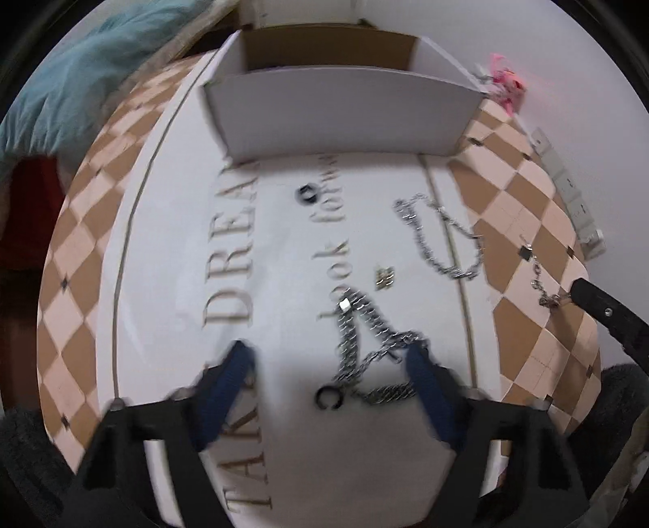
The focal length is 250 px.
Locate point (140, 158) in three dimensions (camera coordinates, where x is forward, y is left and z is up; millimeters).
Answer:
(164, 172, 109)

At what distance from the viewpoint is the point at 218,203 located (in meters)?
0.149

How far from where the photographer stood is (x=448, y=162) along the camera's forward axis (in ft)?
0.567

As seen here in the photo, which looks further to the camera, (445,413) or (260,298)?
(260,298)

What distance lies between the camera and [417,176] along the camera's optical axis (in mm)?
164

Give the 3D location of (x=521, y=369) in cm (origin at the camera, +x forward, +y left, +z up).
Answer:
(12.2, -13.3, -6.4)

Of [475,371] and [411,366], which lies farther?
[475,371]

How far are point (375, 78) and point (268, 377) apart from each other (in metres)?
0.173

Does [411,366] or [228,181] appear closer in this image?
[411,366]

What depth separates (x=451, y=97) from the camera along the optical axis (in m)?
0.116

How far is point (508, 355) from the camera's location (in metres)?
0.125

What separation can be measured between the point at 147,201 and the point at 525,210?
1.040 feet

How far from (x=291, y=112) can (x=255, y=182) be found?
53mm

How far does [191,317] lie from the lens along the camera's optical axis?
125mm

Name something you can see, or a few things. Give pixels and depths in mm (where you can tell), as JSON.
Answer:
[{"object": "black ring", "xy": [329, 397]}, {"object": "white lettered panel", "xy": [179, 260], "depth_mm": 135}, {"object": "slimmer silver link chain", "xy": [438, 240]}, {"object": "heavy silver curb chain", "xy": [365, 345]}]

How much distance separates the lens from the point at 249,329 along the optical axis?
125 millimetres

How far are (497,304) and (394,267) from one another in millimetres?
77

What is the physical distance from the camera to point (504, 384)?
11.9 cm
